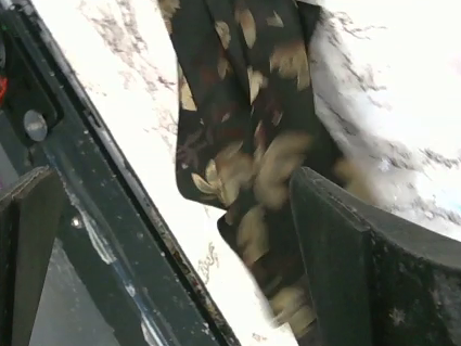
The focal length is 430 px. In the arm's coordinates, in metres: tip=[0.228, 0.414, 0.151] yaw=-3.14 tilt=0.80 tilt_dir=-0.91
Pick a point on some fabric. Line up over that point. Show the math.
Fabric: at (238, 28)
Where the gripper would land: (270, 119)
Error right in the image ≈ -0.024 m
Error up in the image ≈ 0.045 m
Image right, in the arm's axes = (cos(yaw), sin(yaw)) = (cos(-3.14), sin(-3.14)) = (-1.000, -0.002)
Image up, in the arm's axes = (-sin(yaw), cos(yaw)) = (0.002, -1.000)
Move = error right · image right + error up · image up = -0.024 · (-1.000, -0.002) + 0.045 · (0.002, -1.000) = (0.024, -0.045) m
Target = tip + move = (0.228, 0.414) + (0.024, -0.045) = (0.252, 0.369) m
Length of the move = √(0.024² + (-0.045)²) = 0.051 m
Lined up before moving (within 0.02 m)? 0.051 ≥ 0.02, so no
